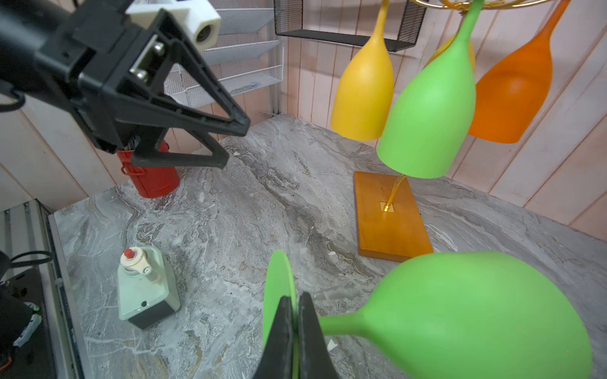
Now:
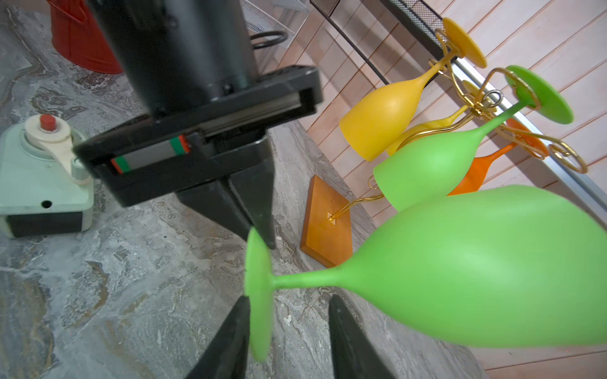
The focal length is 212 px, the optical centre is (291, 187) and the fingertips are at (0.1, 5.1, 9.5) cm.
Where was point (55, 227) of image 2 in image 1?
[159, 315]
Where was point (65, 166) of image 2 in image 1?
[145, 275]
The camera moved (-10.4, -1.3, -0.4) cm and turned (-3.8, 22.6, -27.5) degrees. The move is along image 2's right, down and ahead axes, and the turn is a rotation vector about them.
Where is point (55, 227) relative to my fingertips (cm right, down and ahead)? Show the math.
Match in image 1: (159, 315)
Lens distortion: small
Without the rotation = (159, 315) rotated by (3.8, -22.6, 27.5) degrees = (-72, 222)
Parallax in x = -72 - 55 = -127 px
Pixels from centre = -72 - 291 = -363 px
Depth = (focal length · move right - pixels from centre · move ahead) / parallax = (212 · (-10.4) - (-363) · (-0.4)) / (-127) = (-2204.8 - 145.2) / (-127) = -2350 / (-127) = 18.5 cm
Right of the camera ≈ -20.6 cm
Down from the camera ≈ 3.3 cm
From the fingertips = (right, down, depth) - fingertips = (-20.6, 3.3, 18.5) - (0.1, 5.1, 9.5) = (-20.7, -1.8, 9.0) cm
Would the fingertips close on that exact spot? no
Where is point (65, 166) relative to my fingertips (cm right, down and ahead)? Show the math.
Match in image 1: (145, 275)
Lens distortion: small
Without the rotation = (145, 275) rotated by (3.8, -22.6, 27.5) degrees = (-72, 159)
Parallax in x = -72 - 65 = -137 px
Pixels from centre = -72 - 291 = -363 px
Depth = (focal length · move right - pixels from centre · move ahead) / parallax = (212 · (-10.4) - (-363) · (-0.4)) / (-137) = (-2204.8 - 145.2) / (-137) = -2350 / (-137) = 17.2 cm
Right of the camera = (x - centre x) · depth / focal length = (65 - 291) · 17.2 / 212 = -18.3 cm
Down from the camera = (y - centre y) · depth / focal length = (166 - 187) · 17.2 / 212 = -1.7 cm
From the fingertips = (right, down, depth) - fingertips = (-18.3, -1.7, 17.2) - (0.1, 5.1, 9.5) = (-18.4, -6.8, 7.7) cm
Would the fingertips close on that exact spot? no
